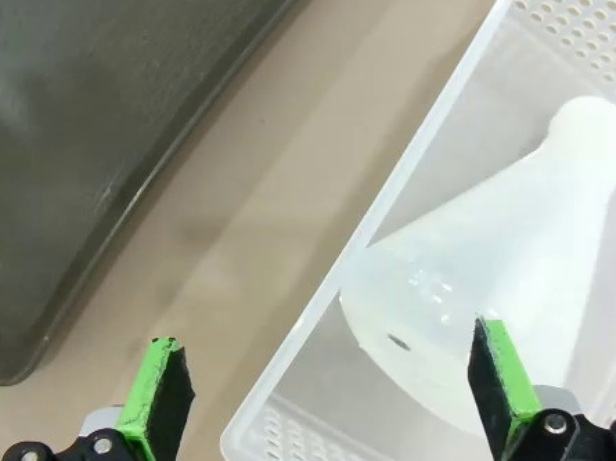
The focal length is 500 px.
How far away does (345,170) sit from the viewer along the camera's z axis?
253 millimetres

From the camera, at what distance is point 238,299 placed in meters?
0.242

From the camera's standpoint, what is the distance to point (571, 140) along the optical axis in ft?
0.725

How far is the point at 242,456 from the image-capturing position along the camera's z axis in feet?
0.555

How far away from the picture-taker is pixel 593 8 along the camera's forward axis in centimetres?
23.0

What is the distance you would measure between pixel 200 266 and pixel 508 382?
0.168 meters

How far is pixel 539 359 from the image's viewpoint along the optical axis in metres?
0.186

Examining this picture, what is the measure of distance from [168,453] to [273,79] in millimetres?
195

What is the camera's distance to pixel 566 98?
0.901 feet

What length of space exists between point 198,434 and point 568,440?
19.3 cm

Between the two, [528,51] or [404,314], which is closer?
[404,314]

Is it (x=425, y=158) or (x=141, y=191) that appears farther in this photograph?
(x=425, y=158)

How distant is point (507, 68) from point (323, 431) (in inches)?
8.93

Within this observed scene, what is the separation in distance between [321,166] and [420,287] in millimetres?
95

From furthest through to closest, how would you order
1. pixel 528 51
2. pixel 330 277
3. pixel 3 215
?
pixel 528 51, pixel 3 215, pixel 330 277

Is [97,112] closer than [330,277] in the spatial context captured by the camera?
No

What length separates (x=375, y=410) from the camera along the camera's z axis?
24.7cm

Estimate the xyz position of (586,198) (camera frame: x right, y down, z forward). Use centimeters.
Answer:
(12.7, -1.4, 20.5)

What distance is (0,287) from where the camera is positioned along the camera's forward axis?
0.737 feet

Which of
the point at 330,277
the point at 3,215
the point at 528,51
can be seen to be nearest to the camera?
the point at 330,277

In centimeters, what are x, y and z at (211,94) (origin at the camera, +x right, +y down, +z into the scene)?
(-4.8, -6.7, 24.1)

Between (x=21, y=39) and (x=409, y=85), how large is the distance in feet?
0.711

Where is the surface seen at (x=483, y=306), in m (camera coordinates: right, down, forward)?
(0.066, 0.029, 0.181)
